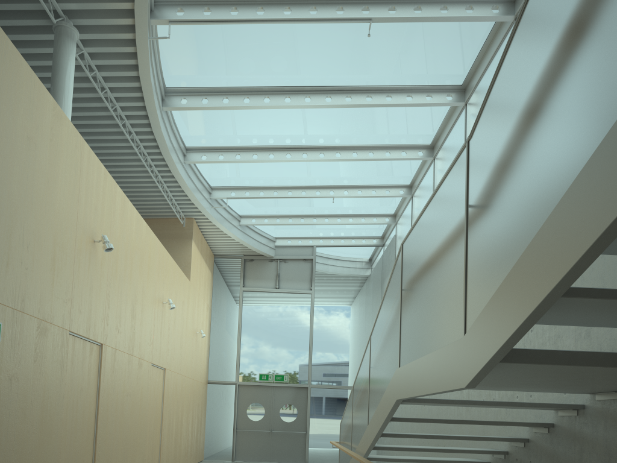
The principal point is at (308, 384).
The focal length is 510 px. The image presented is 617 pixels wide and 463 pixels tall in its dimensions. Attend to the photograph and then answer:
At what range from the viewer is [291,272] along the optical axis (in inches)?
564

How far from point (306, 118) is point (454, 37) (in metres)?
2.58

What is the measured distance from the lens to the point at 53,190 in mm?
4831

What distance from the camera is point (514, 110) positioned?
2015 mm

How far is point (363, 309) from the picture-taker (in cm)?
1429

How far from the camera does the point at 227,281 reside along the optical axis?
1421 centimetres

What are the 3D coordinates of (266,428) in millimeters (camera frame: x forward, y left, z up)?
(14026, 1147, -1208)

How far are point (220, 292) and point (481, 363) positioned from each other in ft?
41.5

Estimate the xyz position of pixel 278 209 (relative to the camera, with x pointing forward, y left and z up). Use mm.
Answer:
(12177, 724, 4168)

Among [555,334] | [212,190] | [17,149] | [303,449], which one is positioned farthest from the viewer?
[303,449]

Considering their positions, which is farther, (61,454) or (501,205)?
(61,454)

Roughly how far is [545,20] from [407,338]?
220cm

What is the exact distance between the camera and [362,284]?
14329 millimetres

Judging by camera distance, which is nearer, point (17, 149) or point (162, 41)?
point (17, 149)

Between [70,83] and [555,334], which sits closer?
[555,334]

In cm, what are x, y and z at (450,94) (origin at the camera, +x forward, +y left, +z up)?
(761, -211, 432)

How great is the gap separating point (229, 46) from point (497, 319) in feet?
20.7

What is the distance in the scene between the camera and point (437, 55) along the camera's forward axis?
6833 millimetres

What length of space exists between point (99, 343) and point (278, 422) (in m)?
8.20

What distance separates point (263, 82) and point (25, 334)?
203 inches

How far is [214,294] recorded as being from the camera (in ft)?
46.5

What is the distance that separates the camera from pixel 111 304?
6444 mm

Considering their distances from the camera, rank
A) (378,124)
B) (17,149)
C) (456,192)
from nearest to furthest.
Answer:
(456,192)
(17,149)
(378,124)
